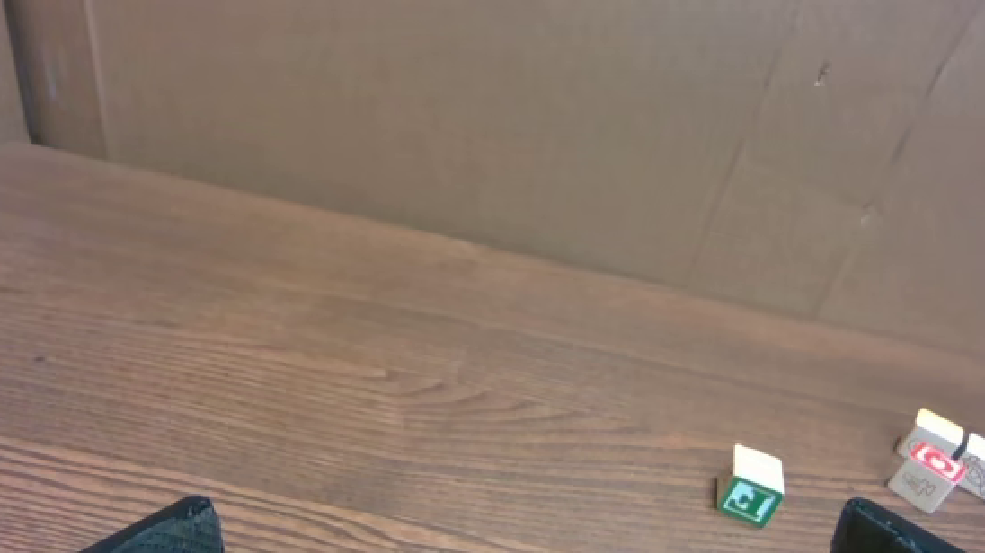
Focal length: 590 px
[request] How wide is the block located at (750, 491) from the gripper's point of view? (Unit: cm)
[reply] 3.3cm.
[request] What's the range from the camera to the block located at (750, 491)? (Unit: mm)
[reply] 335mm.
